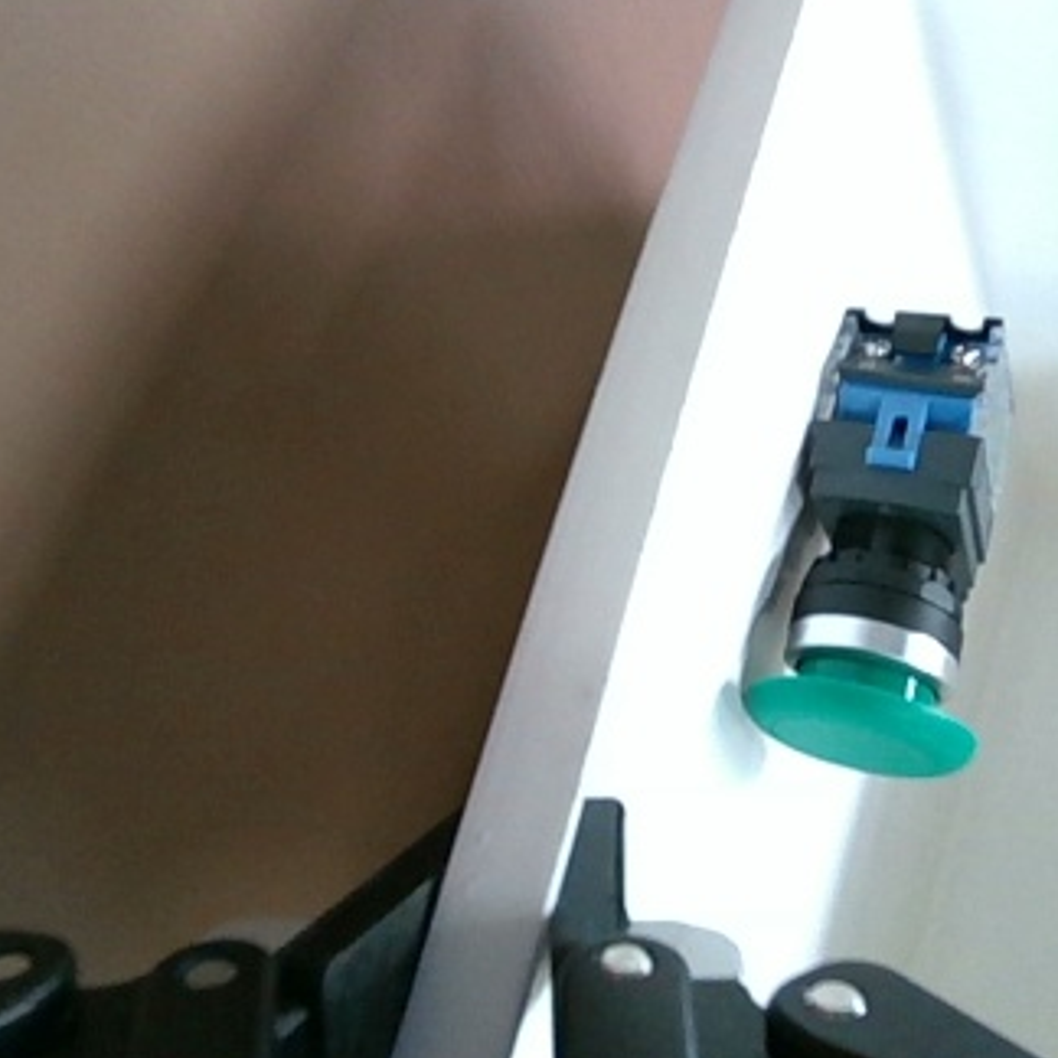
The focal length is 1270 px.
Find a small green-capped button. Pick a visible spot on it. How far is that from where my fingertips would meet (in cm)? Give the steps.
Where the fingertips would meet: at (525, 864), depth ≈ 16.4 cm
Small green-capped button: at (860, 713), depth ≈ 19.9 cm
Forward = object depth − fingertip depth = 19.9 − 16.4 = 3.5 cm
Right of the fingertips ≈ 5.1 cm
Down from the fingertips ≈ -1.1 cm
Distance = √(forward² + right² + down²) = √(3.5² + 5.1² + (-1.1)²) = 6.3 cm
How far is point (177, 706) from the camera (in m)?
0.216
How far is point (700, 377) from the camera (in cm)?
14.9
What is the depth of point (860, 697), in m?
0.198
